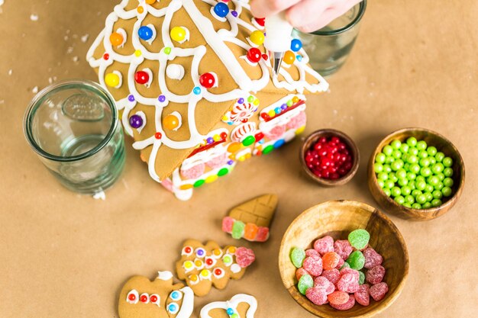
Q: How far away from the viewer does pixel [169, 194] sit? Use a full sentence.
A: From the viewpoint of this photo, pixel [169, 194] is 84.3 cm away.
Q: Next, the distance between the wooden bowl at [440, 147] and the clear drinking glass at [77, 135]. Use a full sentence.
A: The estimated distance from the clear drinking glass at [77, 135] to the wooden bowl at [440, 147] is 34.6 cm.
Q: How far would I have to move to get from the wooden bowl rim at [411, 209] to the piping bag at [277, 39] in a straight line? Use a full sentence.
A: The vector from the wooden bowl rim at [411, 209] to the piping bag at [277, 39] has a length of 21.0 cm.
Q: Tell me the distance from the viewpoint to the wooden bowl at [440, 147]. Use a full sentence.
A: The distance from the camera to the wooden bowl at [440, 147] is 83.3 cm.
